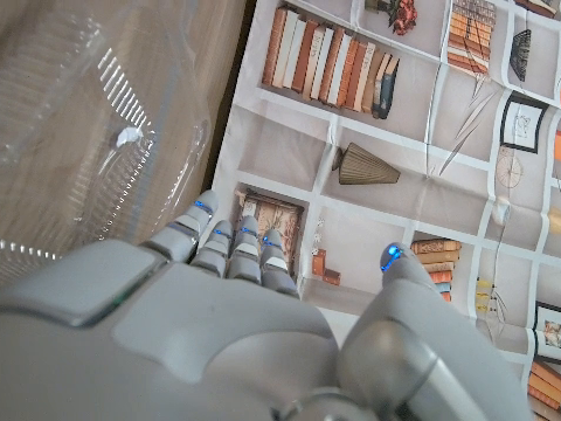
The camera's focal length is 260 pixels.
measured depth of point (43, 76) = 12 centimeters
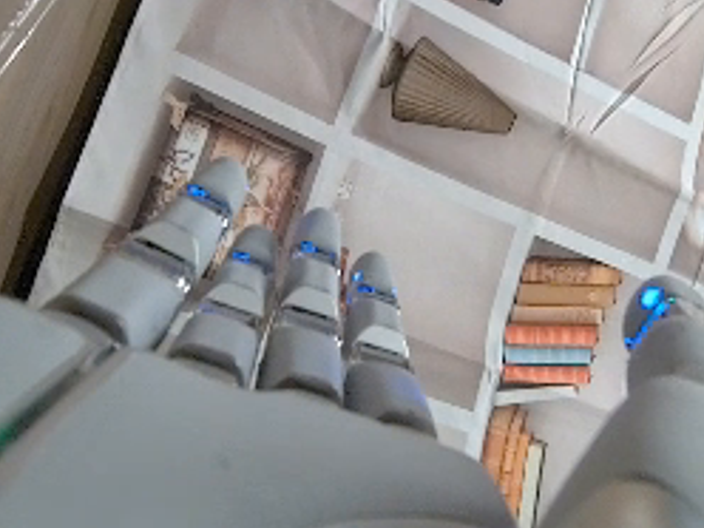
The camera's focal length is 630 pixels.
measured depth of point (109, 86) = 52 centimeters
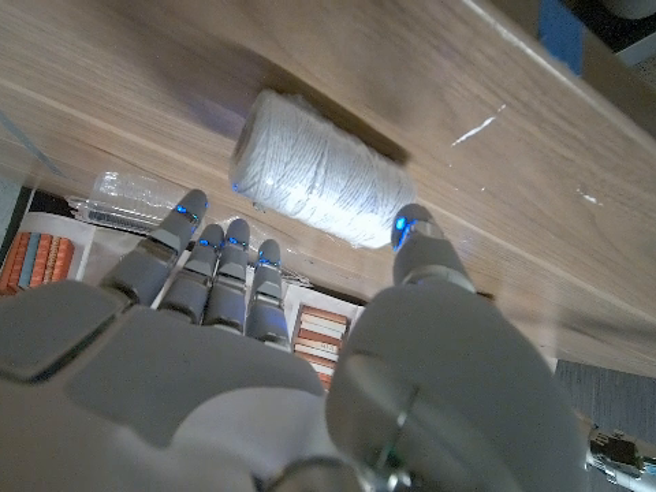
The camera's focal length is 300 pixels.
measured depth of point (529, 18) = 11 centimeters
